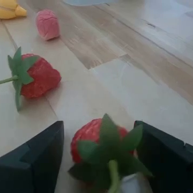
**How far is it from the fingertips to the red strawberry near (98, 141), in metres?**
Approx. 0.031 metres.

